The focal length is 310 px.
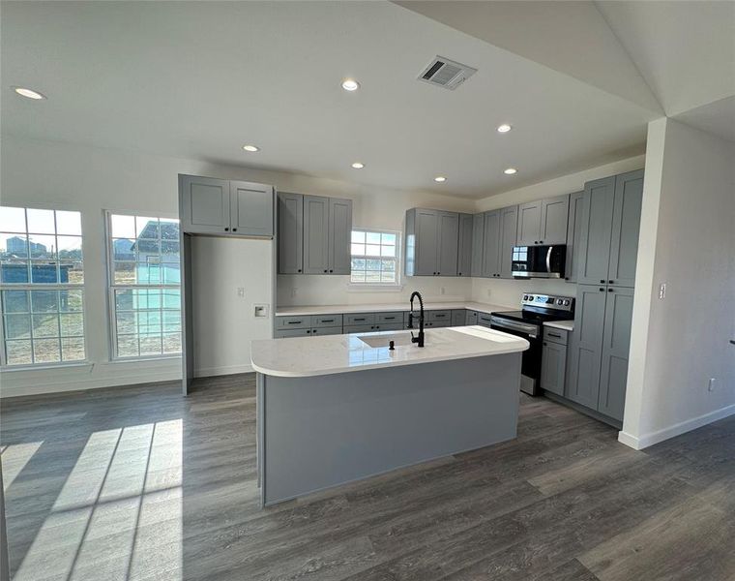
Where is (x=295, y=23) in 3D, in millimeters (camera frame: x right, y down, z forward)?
(-372, -1375, 1608)

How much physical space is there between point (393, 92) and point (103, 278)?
3.74 meters

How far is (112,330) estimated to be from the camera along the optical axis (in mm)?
3682

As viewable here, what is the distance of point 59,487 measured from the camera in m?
2.05

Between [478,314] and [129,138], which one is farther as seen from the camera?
[478,314]

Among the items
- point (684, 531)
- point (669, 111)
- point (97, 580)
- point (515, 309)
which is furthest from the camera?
point (515, 309)

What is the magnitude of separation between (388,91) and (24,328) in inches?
175

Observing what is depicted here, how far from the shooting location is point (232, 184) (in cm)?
360

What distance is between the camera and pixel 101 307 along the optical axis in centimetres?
361

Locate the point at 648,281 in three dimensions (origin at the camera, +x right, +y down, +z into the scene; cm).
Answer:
(229, -7, 254)

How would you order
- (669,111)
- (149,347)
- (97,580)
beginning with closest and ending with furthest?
(97,580)
(669,111)
(149,347)

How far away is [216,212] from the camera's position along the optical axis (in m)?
3.57

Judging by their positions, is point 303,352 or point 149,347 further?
point 149,347

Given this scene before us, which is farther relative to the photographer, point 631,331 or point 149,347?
point 149,347

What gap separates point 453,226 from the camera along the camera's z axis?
196 inches

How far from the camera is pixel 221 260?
4035 mm

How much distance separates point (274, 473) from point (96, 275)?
3.28 meters

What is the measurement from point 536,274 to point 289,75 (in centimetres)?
345

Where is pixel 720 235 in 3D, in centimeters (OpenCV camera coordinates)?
(324, -50, 286)

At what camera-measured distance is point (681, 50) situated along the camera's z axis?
6.69 ft

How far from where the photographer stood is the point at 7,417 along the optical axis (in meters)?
2.86

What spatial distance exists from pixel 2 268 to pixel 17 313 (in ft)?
1.60

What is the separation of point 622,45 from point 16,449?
5.30 m
